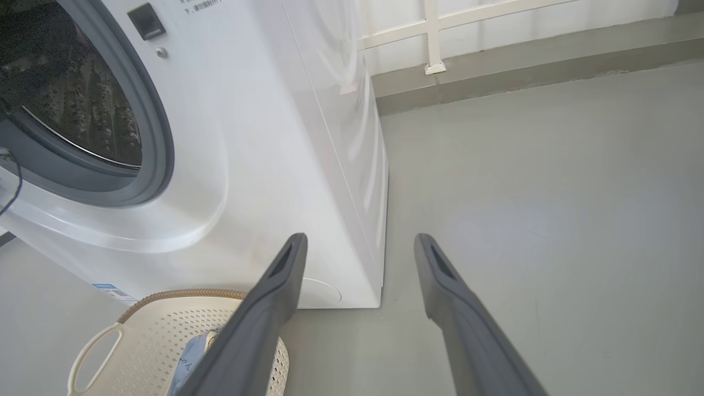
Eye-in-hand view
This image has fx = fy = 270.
The distance from the camera to point 358,268 is 356 mm.
Taking depth into account, point 390,125 and point 524,39 are 591 mm apart.
By my estimate, point 524,39 is 939 mm from the camera.
